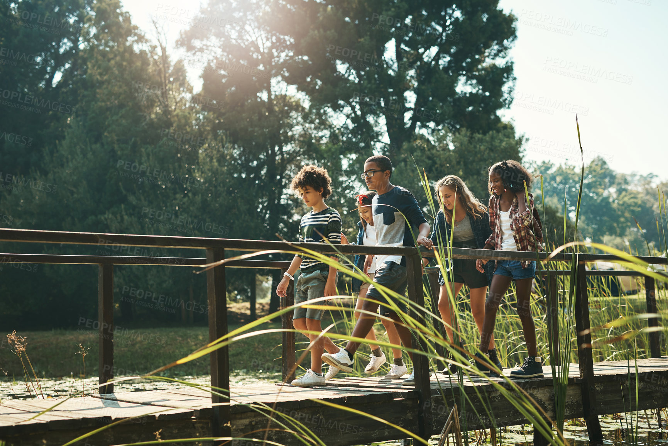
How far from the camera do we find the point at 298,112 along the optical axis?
21219 mm

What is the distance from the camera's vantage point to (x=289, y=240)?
20.5m

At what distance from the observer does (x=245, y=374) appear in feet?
35.0

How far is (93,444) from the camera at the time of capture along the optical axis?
2.36 m

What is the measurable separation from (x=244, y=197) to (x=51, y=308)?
283 inches

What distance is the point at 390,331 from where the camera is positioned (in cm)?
404

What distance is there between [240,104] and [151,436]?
63.7 ft

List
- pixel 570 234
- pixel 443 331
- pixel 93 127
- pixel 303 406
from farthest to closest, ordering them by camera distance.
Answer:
pixel 93 127 > pixel 570 234 > pixel 443 331 > pixel 303 406

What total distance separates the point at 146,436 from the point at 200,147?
1743 centimetres

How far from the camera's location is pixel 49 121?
2036 cm

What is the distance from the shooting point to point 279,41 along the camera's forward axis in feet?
70.5

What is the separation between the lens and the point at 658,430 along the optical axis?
14.7ft

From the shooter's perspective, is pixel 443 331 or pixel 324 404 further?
pixel 443 331

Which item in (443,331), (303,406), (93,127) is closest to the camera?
(303,406)

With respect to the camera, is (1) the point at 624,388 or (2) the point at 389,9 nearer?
(1) the point at 624,388

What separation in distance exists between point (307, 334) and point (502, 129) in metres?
17.6

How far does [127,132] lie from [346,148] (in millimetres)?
7503

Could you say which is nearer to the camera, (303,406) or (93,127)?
(303,406)

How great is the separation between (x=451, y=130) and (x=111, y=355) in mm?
18419

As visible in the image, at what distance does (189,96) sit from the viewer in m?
20.5

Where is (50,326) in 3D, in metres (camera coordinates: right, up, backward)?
(-8.94, -3.25, -17.72)

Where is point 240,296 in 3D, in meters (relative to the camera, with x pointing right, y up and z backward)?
(-4.15, -3.26, -24.92)

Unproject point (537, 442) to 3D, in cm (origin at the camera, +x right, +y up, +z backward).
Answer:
(133, -144, -368)
